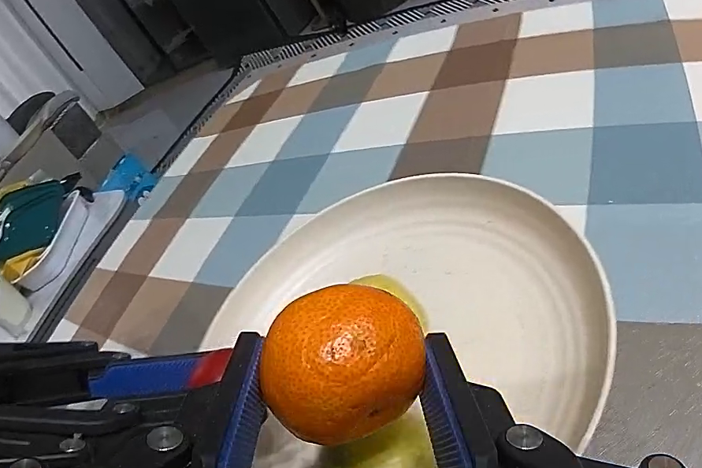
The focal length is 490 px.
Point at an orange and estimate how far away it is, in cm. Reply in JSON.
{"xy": [343, 353], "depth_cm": 10.1}
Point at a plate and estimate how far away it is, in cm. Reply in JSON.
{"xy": [500, 275], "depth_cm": 21.1}
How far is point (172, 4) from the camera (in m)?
2.353
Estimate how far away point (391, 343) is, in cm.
10.3
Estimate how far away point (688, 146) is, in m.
0.207
